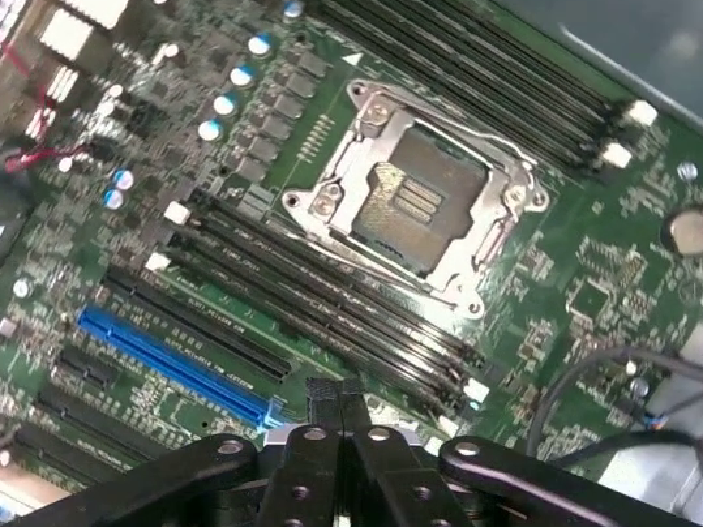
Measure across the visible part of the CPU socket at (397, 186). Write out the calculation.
Physical size ≈ 8.4 cm
Edges: (336, 154), (504, 242)
Apparent size = √((504 - 336)² + (242 - 154)²) = 190 px
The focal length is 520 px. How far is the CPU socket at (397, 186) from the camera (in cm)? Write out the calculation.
Distance from the camera = focal length × physical size / apparent size = 520 × 8.4 / 190 = 23.0 cm
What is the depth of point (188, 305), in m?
0.228
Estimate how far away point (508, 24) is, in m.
0.224
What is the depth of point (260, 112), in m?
0.223
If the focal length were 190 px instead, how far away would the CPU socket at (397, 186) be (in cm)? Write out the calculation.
Distance from the camera = focal length × physical size / apparent size = 190 × 8.4 / 190 = 8.4 cm
